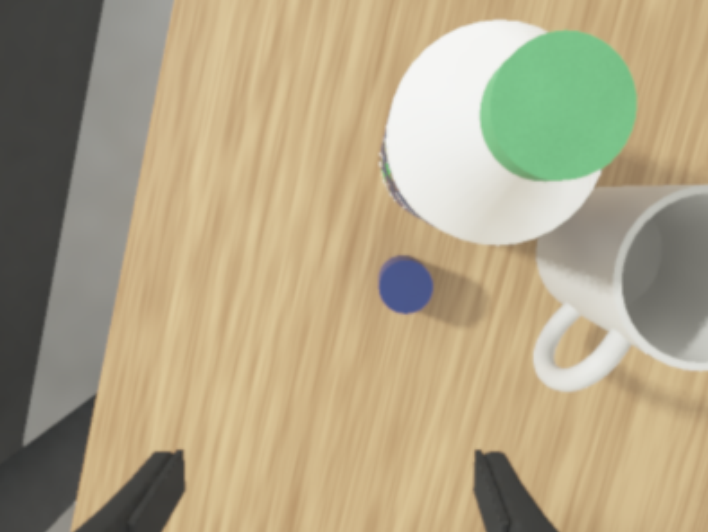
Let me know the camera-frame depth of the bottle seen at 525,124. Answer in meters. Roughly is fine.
0.13 m
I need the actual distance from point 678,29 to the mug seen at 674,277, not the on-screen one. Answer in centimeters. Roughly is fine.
13 cm
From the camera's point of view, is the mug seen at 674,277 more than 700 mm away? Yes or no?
no
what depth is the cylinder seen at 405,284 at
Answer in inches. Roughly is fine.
12 in
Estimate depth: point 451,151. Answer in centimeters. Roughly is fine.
16 cm
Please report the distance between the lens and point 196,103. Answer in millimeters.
335 mm
